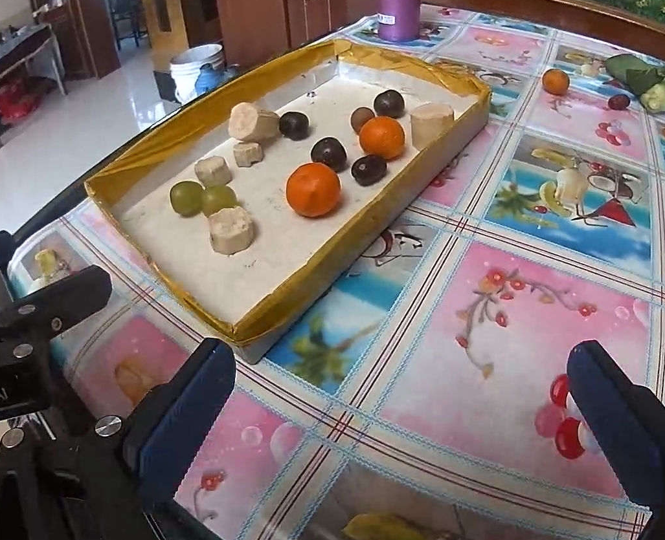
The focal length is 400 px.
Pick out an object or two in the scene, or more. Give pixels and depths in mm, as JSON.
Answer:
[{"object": "tablecloth", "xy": [529, 312], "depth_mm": 195}]

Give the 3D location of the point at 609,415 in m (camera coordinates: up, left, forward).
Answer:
(-0.036, -0.062, 0.071)

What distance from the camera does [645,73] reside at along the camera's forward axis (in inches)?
12.91

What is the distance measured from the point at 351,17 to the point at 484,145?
1.370 metres

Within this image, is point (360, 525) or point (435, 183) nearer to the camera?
point (360, 525)

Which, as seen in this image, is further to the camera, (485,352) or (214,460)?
(485,352)

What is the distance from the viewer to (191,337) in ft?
0.670

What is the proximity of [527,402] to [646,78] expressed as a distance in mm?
436

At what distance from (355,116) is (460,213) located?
12.8 cm

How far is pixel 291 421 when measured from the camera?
170 mm

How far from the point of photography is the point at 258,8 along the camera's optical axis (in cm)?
135.1

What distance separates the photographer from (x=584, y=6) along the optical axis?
835 mm

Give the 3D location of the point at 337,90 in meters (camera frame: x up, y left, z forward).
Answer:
(0.179, -0.001, 0.372)

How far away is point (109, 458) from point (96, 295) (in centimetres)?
9.9

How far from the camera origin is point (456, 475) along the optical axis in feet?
0.477

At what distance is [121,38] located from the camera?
10.997 ft

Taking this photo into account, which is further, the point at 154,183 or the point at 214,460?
the point at 154,183

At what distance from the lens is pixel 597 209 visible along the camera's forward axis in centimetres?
23.8
